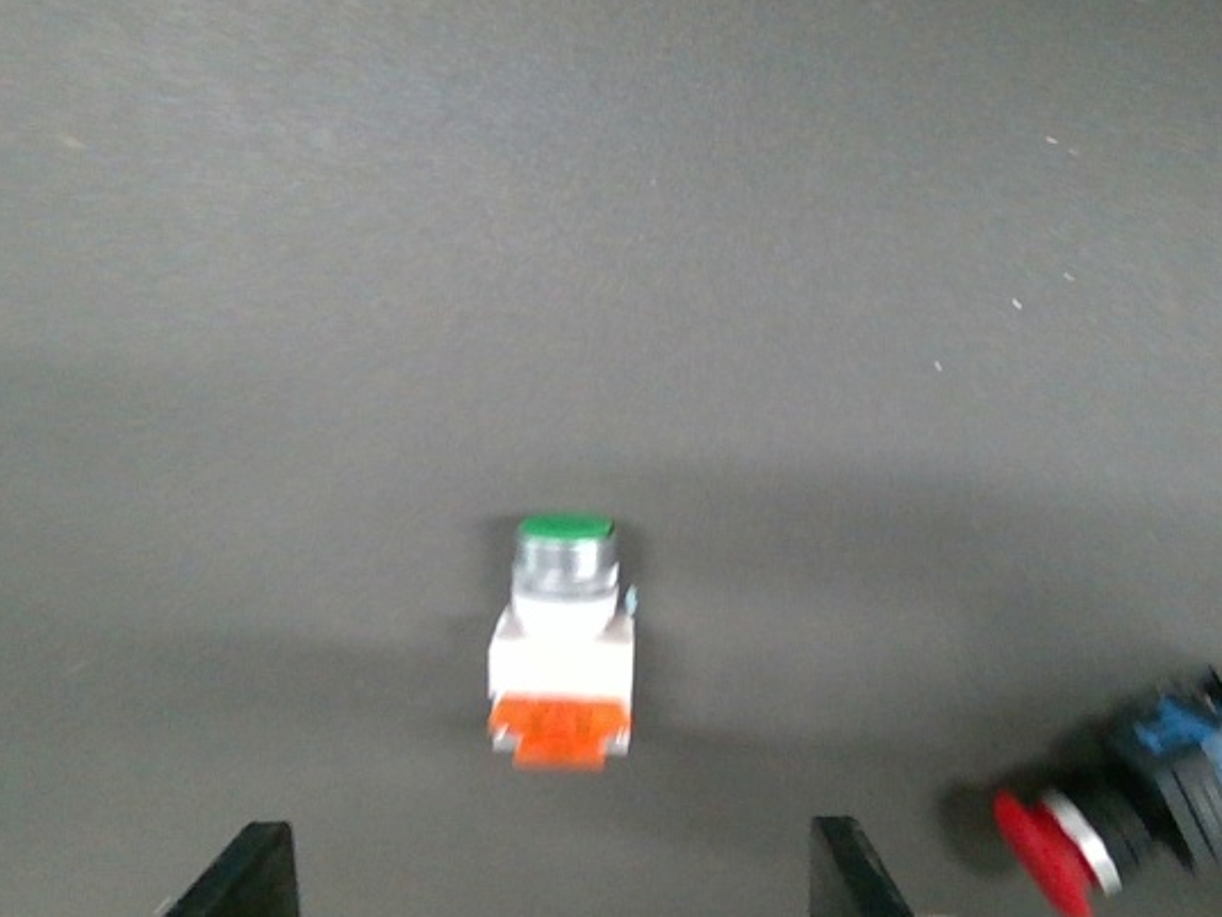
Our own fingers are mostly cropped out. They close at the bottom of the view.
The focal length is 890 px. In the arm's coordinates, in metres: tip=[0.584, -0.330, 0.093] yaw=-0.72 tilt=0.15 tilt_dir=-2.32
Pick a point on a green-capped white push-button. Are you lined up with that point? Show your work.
Green-capped white push-button: pixel (563, 645)
Spot straight below the gripper: (573, 726)
Error right in the picture ~ -0.002 m
Error up in the picture ~ 0.022 m
Picture right, in the arm's axes = (cos(yaw), sin(yaw)) = (cos(-0.72), sin(-0.72)) = (0.752, -0.659)
Picture up, in the arm's axes = (-sin(yaw), cos(yaw)) = (0.659, 0.752)
Move = error right * picture right + error up * picture up = -0.002 * (0.752, -0.659) + 0.022 * (0.659, 0.752) = (0.013, 0.018) m
Target = tip + move = (0.584, -0.330) + (0.013, 0.018) = (0.597, -0.312) m
Length of the move = sqrt(0.013**2 + 0.018**2) = 0.022 m
Lined up (within 0.02 m)? 0.022 >= 0.02, so no
